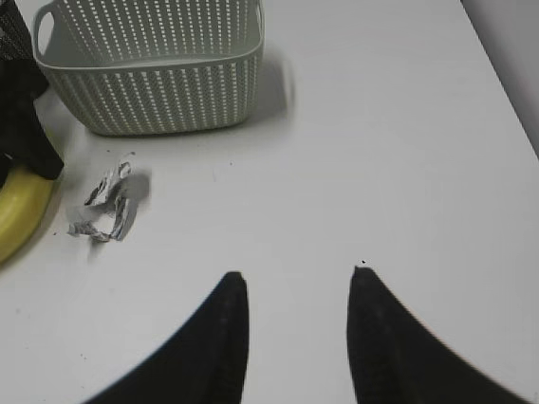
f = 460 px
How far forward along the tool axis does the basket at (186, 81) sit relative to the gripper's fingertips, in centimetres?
~32.6 centimetres

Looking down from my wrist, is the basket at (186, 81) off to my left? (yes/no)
Yes

